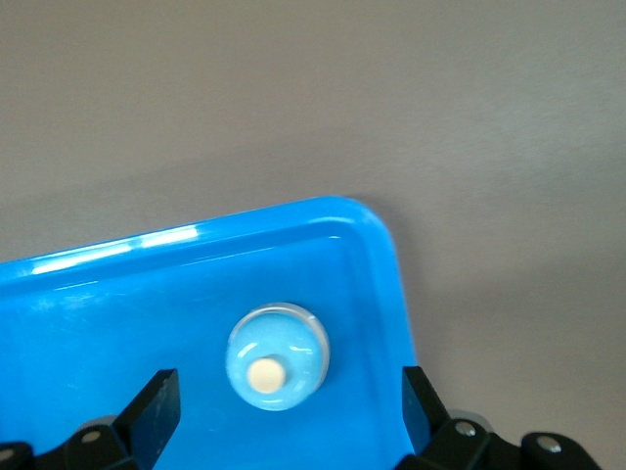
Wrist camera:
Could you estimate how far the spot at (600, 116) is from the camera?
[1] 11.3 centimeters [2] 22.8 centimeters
2
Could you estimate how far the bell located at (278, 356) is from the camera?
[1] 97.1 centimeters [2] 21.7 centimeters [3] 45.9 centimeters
2
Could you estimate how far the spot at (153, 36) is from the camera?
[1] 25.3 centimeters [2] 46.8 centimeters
1
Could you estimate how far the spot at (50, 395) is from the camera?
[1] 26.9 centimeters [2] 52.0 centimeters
1
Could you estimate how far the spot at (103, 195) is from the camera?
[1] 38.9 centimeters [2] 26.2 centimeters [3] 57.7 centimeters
2
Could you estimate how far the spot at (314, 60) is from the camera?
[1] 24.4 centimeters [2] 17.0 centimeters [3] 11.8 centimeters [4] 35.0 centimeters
1
